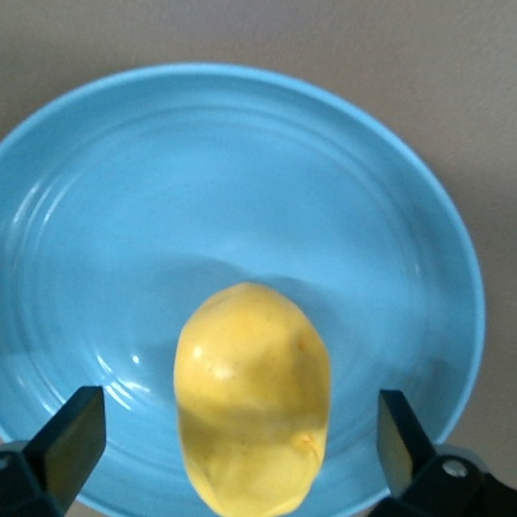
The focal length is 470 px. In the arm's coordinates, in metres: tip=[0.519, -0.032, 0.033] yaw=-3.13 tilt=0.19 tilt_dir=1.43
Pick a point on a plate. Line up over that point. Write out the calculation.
Plate: pixel (214, 206)
Going straight down, the gripper lands at: (245, 399)
Error right in the image ≈ -0.011 m
Error up in the image ≈ 0.064 m
Image right, in the arm's axes = (cos(yaw), sin(yaw)) = (cos(-3.13), sin(-3.13)) = (-1.000, -0.012)
Image up, in the arm's axes = (-sin(yaw), cos(yaw)) = (0.012, -1.000)
Move = error right × image right + error up × image up = -0.011 × (-1.000, -0.012) + 0.064 × (0.012, -1.000) = (0.012, -0.064) m
Goal = tip + move = (0.519, -0.032) + (0.012, -0.064) = (0.531, -0.096) m
Distance to move = √(0.012² + (-0.064)²) = 0.065 m
Lined up before moving (within 0.02 m)? 0.065 ≥ 0.02, so no
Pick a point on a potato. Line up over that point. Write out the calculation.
Potato: pixel (250, 410)
Going straight down, the gripper lands at: (245, 399)
Error right in the image ≈ 0.004 m
Error up in the image ≈ 0.013 m (measured parallel to the ground, though from here the point appears below the landing spot)
Image right, in the arm's axes = (cos(yaw), sin(yaw)) = (cos(-3.13), sin(-3.13)) = (-1.000, -0.012)
Image up, in the arm's axes = (-sin(yaw), cos(yaw)) = (0.012, -1.000)
Move = error right × image right + error up × image up = 0.004 × (-1.000, -0.012) + 0.013 × (0.012, -1.000) = (-0.004, -0.013) m
Goal = tip + move = (0.519, -0.032) + (-0.004, -0.013) = (0.515, -0.045) m
Distance to move = √((-0.004)² + (-0.013)²) = 0.014 m
Lined up before moving (within 0.02 m)? 0.014 < 0.02, so yes
